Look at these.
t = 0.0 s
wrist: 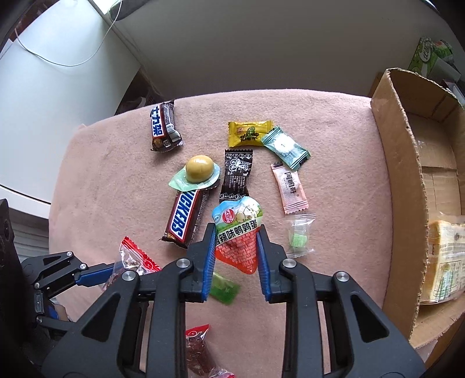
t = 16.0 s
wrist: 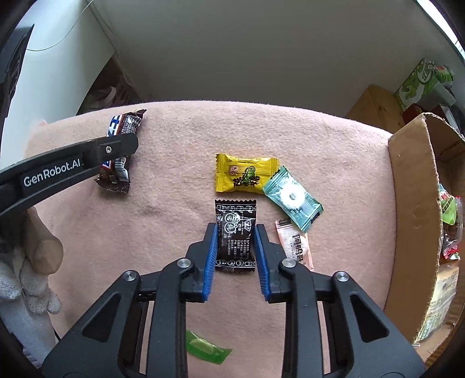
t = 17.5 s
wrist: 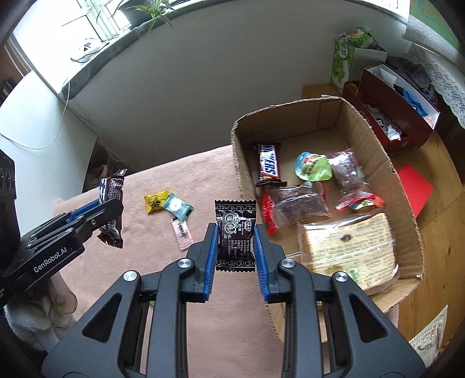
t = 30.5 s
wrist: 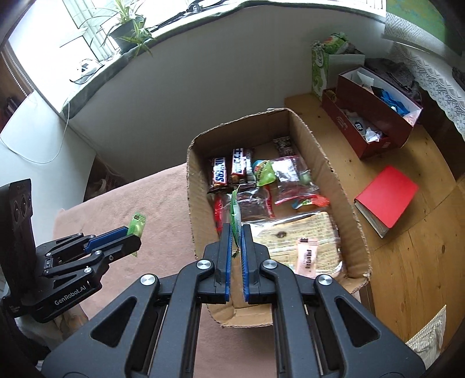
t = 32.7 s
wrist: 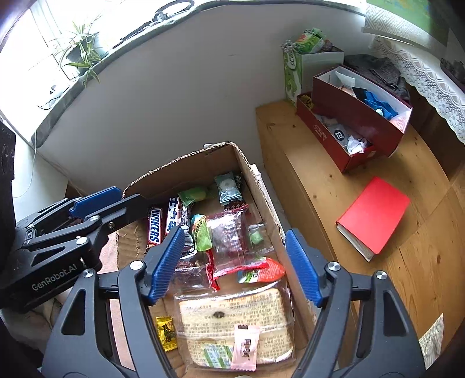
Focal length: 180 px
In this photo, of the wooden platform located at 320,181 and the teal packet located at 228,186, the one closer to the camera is the teal packet.
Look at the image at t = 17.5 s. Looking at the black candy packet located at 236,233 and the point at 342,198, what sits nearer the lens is the black candy packet located at 236,233.
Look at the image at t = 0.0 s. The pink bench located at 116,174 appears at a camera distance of 220 mm.
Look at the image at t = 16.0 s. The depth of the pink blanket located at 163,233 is 128 mm.
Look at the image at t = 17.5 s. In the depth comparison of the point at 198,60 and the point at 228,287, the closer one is the point at 228,287.
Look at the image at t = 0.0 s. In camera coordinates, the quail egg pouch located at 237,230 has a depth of 109 mm.
